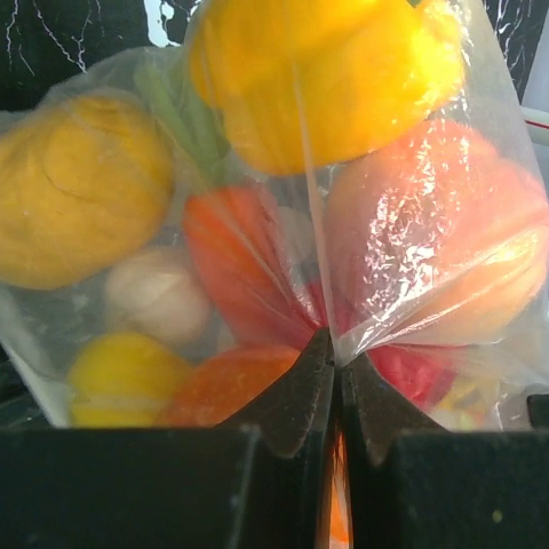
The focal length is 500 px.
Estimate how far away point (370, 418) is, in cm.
8.0
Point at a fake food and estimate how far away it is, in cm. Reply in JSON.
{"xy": [58, 212], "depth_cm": 18.5}
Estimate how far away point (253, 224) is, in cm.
14.9
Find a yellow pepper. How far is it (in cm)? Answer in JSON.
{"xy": [365, 56], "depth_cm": 13.5}
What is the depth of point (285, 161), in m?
0.14
